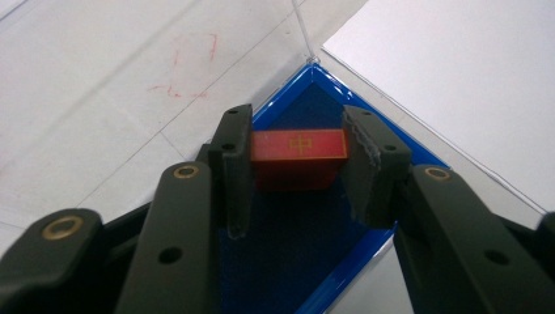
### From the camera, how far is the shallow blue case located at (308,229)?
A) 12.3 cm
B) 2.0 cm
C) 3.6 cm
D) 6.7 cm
A

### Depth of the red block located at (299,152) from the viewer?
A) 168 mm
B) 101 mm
B

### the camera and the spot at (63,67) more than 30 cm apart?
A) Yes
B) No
B

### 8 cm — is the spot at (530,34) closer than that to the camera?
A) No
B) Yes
A

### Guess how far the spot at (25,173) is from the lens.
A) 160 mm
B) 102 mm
A

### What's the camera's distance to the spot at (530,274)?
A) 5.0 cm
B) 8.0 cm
A

